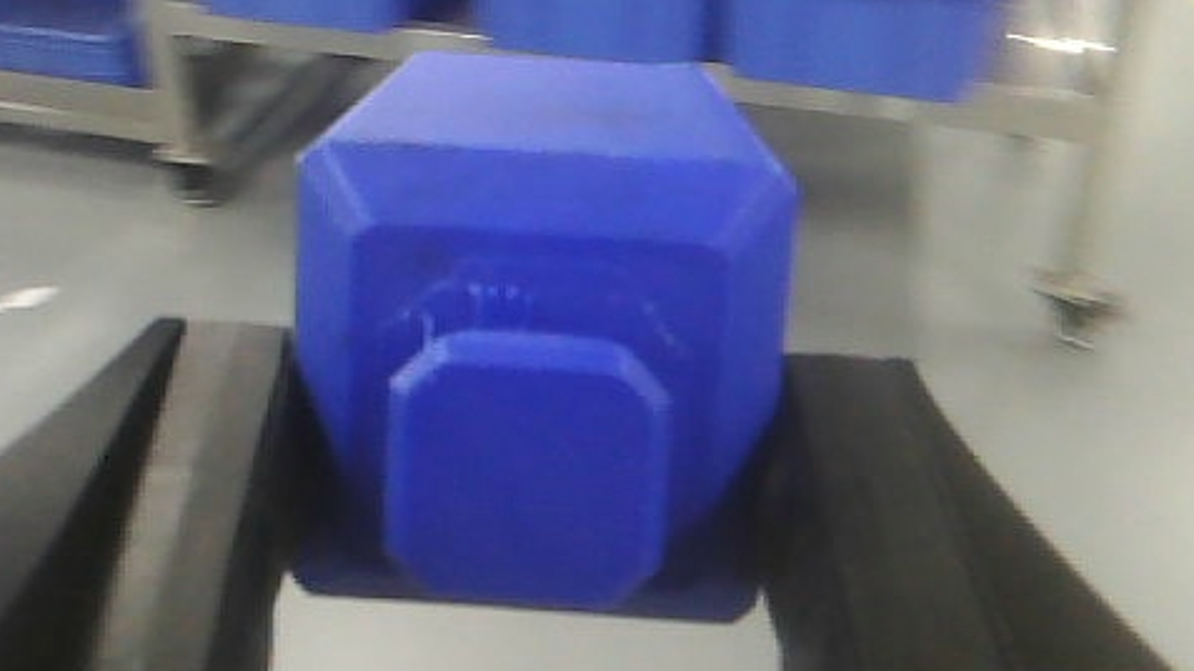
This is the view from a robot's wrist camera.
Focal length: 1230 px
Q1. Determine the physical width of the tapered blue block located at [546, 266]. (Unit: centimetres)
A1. I'd say 4.2 cm.

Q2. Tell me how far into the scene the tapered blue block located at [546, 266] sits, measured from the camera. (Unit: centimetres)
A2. Its depth is about 10.0 cm.

